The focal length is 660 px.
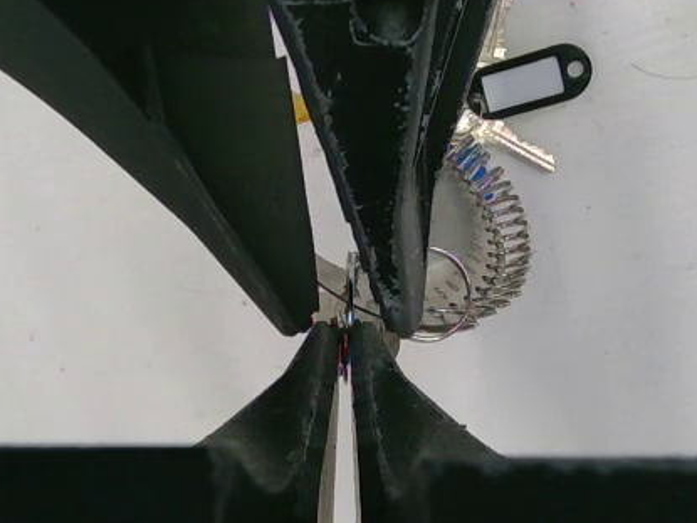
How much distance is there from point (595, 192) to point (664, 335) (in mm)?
69

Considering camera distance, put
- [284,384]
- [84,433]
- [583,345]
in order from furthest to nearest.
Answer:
[84,433] > [583,345] > [284,384]

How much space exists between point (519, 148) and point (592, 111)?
0.031 m

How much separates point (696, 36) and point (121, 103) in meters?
0.227

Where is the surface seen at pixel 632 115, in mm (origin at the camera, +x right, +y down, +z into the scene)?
(110, -57, 254)

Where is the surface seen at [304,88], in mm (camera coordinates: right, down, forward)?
(-6, -22, 83)

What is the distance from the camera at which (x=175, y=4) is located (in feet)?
0.306

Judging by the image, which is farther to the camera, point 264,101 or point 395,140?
point 264,101

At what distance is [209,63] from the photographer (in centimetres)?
10.4

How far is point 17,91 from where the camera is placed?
13.59 inches

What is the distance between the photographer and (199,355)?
0.367 m

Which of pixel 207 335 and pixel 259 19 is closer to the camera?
pixel 259 19

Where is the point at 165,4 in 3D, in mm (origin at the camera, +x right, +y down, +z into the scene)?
(-26, -36, 91)

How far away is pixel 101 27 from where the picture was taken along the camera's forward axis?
80 millimetres

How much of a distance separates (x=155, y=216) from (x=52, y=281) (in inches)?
3.52

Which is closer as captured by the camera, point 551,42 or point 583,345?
point 551,42

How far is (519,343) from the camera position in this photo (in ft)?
0.990

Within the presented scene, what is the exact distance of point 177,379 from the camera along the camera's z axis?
1.240 ft

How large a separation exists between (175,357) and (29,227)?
0.113 metres

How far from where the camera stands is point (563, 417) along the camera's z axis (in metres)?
0.307

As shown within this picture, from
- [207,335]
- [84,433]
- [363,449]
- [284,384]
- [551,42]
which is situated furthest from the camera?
[84,433]

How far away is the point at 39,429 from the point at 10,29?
1.361 feet

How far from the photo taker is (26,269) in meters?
0.388
